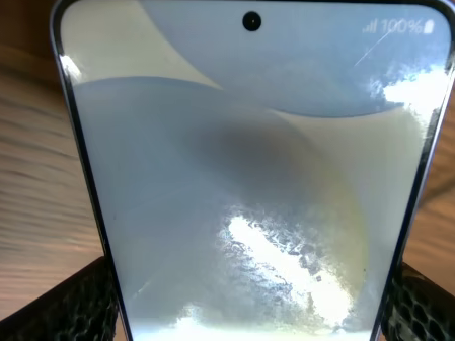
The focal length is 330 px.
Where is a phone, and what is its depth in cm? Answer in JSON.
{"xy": [257, 97], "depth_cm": 6.6}
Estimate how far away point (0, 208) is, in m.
0.107
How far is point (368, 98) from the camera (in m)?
0.066
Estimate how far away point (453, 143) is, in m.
0.163
